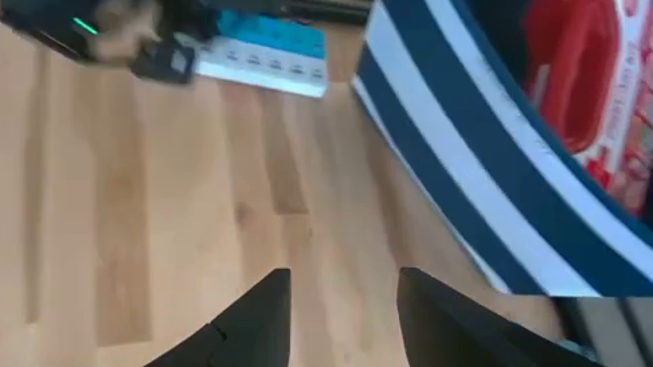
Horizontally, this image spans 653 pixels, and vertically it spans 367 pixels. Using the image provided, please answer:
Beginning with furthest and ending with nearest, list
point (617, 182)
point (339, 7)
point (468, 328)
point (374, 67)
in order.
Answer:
point (339, 7) > point (374, 67) > point (617, 182) > point (468, 328)

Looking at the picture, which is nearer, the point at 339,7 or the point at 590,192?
the point at 590,192

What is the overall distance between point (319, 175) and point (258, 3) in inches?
8.26

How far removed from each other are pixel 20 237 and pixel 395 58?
0.396m

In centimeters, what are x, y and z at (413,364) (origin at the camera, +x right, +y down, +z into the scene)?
(1.9, 3.9, 9.3)

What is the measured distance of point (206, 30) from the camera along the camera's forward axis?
0.404m

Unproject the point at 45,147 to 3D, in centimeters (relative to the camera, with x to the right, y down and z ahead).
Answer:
(-27.4, -3.5, 41.4)

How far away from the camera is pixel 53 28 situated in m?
0.290

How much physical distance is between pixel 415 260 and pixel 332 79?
0.854 feet

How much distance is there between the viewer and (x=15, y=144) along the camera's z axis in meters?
0.405

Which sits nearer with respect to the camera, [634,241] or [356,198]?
[634,241]

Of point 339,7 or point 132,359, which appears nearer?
point 132,359

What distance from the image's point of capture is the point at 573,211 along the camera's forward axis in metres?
0.345

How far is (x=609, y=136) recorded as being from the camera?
0.418m

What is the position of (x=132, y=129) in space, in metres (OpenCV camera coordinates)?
(-0.205, -0.057, 0.457)

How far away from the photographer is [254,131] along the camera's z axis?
0.514 metres

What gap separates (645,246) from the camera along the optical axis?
308 millimetres

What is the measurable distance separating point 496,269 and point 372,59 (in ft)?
0.927

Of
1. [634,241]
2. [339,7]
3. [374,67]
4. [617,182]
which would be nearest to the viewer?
[634,241]

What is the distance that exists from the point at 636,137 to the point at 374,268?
29.2 centimetres

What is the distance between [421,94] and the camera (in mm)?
446

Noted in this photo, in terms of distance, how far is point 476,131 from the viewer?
393 millimetres
